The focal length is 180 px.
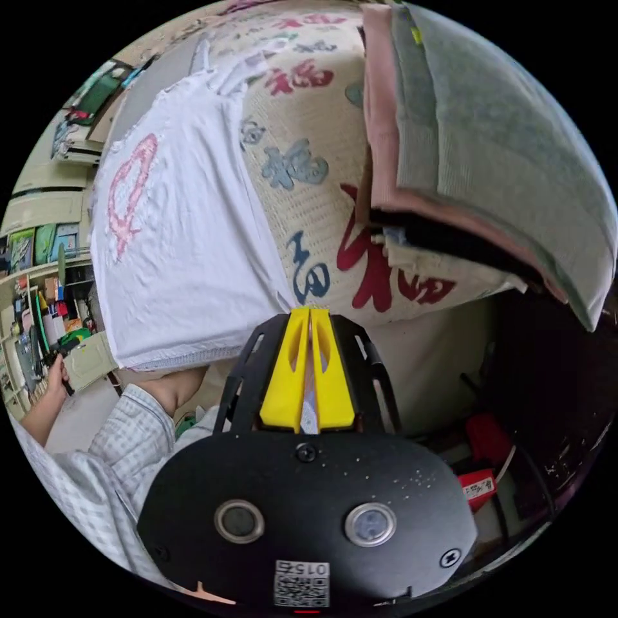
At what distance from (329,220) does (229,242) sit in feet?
0.608

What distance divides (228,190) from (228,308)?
22.8 cm

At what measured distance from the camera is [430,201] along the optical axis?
0.533 ft

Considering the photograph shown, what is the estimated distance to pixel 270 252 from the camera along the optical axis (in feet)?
0.988

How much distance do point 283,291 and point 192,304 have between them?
0.208 metres

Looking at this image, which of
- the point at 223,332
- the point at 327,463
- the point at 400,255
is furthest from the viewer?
the point at 223,332

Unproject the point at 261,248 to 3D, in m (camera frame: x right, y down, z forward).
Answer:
(-0.087, -0.118, 0.298)

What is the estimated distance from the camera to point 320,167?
0.248 m

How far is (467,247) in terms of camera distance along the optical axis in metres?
0.186

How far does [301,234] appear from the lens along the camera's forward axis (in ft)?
0.946

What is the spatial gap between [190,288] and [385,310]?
39.9cm

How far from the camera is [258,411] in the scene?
0.062 m

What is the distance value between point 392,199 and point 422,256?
0.375ft

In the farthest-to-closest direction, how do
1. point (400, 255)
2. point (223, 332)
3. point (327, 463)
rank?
point (223, 332) > point (400, 255) > point (327, 463)

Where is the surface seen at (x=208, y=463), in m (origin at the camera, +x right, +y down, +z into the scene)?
(-0.032, 0.045, 0.039)

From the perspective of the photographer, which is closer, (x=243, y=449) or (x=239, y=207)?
(x=243, y=449)

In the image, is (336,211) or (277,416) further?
(336,211)

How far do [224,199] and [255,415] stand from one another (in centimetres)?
36.4

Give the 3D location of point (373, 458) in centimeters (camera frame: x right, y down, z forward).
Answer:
(1.9, 4.3, 4.2)

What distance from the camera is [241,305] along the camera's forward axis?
12.98 inches

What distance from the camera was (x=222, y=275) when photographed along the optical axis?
1.032 ft

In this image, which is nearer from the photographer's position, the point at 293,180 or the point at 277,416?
the point at 277,416

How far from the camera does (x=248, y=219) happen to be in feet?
0.943
